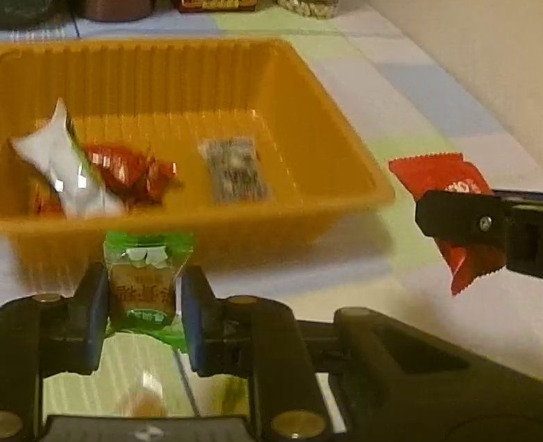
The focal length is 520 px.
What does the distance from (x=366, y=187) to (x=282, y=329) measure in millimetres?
276

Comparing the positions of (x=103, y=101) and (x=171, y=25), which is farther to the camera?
(x=171, y=25)

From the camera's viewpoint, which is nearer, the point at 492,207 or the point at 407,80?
the point at 492,207

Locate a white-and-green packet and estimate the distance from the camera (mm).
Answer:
(68, 162), 332 mm

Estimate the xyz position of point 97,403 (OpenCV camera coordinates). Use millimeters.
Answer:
(-90, 103, 264)

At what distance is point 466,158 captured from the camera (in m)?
0.528

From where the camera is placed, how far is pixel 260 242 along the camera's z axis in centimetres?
36.3

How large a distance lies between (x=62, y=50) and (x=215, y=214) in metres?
0.210

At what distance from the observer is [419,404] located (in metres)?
0.071

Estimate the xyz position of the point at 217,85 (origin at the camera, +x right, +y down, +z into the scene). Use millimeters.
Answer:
(-47, -122, 456)

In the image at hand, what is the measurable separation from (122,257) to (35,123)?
31.2 centimetres

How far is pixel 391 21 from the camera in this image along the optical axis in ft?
2.439

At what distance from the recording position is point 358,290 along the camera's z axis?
370 mm

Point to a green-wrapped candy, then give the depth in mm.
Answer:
[146, 291], 144 mm

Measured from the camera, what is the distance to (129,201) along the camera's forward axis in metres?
0.351

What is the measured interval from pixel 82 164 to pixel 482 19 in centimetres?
52.8

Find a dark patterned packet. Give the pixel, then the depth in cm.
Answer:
(235, 169), 39.1 cm

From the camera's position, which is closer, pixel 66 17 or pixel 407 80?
pixel 66 17

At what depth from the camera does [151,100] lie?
1.443 ft

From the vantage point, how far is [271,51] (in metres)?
0.456

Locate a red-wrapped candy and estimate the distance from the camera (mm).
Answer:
(127, 166), 357 mm

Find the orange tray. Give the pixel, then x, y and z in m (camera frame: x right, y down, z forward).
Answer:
(335, 156), at (0.049, -0.048, 0.391)
